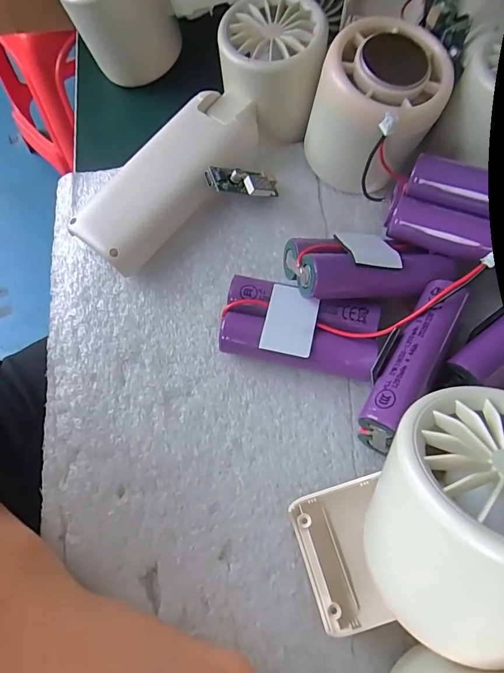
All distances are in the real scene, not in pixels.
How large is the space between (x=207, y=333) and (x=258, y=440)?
0.05 m

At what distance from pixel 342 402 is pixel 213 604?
90 millimetres

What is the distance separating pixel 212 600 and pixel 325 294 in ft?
0.40

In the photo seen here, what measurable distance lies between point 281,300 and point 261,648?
127mm

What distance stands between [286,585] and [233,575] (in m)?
0.02

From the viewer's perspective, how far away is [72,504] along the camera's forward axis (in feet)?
0.52

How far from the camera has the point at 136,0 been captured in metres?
0.22

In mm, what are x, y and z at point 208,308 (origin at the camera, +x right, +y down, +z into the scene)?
(-21, -13, 193)

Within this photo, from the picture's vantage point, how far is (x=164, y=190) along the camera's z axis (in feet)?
0.65

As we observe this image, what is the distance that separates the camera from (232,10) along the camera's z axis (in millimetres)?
206

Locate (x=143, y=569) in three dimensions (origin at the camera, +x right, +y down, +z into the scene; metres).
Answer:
(-0.040, 0.085, 0.150)

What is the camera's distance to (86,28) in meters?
0.23

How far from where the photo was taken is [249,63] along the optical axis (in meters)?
0.20

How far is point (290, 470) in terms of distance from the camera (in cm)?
16.4

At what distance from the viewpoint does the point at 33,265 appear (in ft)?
3.43

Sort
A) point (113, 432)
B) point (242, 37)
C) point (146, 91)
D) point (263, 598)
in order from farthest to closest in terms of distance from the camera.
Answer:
point (146, 91) → point (242, 37) → point (113, 432) → point (263, 598)

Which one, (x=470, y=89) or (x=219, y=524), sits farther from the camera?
(x=470, y=89)

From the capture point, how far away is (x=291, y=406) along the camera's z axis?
175mm

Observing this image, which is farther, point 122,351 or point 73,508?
point 122,351

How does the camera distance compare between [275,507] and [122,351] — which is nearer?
[275,507]

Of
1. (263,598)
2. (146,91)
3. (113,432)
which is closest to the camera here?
(263,598)

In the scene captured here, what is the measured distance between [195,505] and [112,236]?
0.409 ft

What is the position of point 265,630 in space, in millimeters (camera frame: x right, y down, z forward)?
(5, 103, 143)
